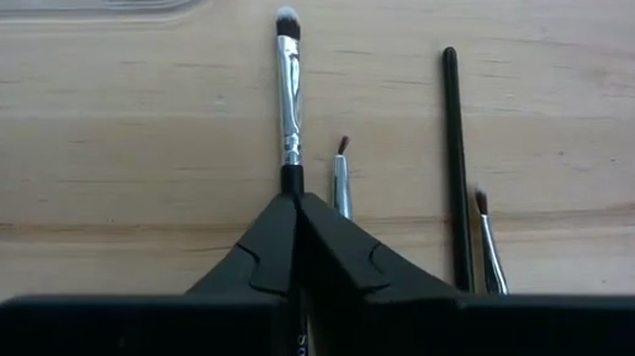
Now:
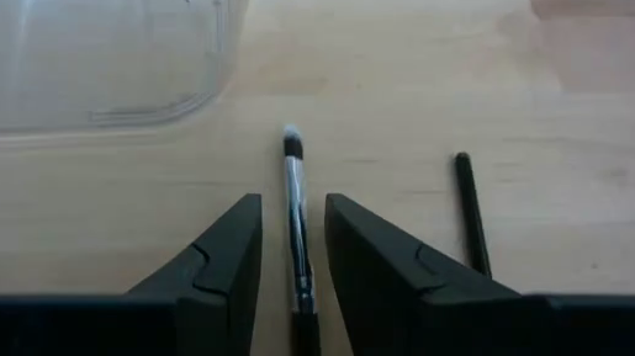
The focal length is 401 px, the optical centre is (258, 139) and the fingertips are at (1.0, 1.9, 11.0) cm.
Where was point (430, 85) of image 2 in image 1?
out of view
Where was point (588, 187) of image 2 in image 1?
[569, 85]
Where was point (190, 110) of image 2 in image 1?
out of view
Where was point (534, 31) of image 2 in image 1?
out of view
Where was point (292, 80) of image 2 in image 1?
out of view
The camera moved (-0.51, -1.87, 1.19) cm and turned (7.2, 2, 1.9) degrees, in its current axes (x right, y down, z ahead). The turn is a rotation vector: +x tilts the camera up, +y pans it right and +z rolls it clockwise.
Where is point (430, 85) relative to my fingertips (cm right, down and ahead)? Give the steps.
In image 1: out of view, so can't triangulate
Estimated depth ≈ 12.6 cm
Right of the camera = (x − centre x) × depth ÷ focal length = (430 − 258) × 12.6 ÷ 401 = 5.4 cm
Down from the camera = (y − centre y) × depth ÷ focal length = (85 − 139) × 12.6 ÷ 401 = -1.7 cm
From the fingertips = (right, down, depth) − fingertips = (5.4, -1.7, 12.6) − (1.0, 1.9, 11.0) = (4.4, -3.6, 1.6) cm
Would closing now pinch that exact spot? no
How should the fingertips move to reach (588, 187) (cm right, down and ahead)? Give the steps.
In image 1: (569, 85)
Lens distortion: small
With the camera's turn undone = (569, 85) rotated by (-7.2, -2, -1.9) degrees = (543, 127)
Parallax in y = 127 − 187 = -60 px
Pixels from centre = 127 − 139 = -12 px
Depth = (focal length × move down − pixels from centre × move ahead) ÷ parallax = (401 × (-1.87) − (-12) × 1.19) ÷ (-60) = (-749.87 − (-14.28)) ÷ (-60) = -735.59 ÷ (-60) = 12.3 cm
Right of the camera ≈ 10.3 cm
Down from the camera ≈ 1.5 cm
From the fingertips = (right, down, depth) − fingertips = (10.3, 1.5, 12.3) − (1.0, 1.9, 11.0) = (9.3, -0.4, 1.3) cm
Would closing now pinch that exact spot? no
